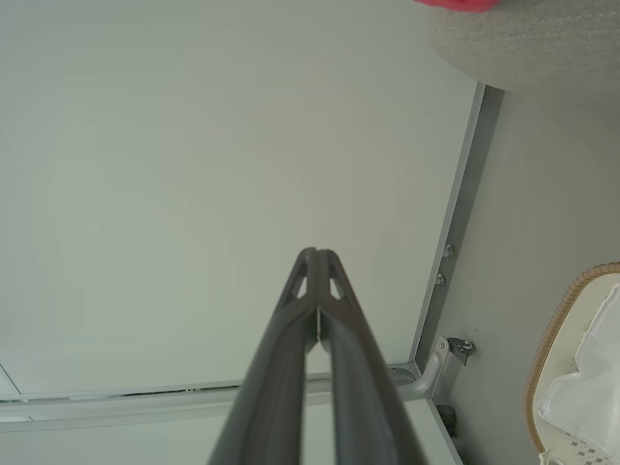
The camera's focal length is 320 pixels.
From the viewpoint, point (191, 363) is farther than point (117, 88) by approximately 13.0 inches.
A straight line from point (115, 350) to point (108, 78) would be 25.7 inches long.
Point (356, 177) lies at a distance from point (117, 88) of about 18.5 inches.
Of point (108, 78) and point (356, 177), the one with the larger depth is point (356, 177).
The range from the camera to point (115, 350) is 31.7 inches.
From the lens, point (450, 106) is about 24.7 inches away.
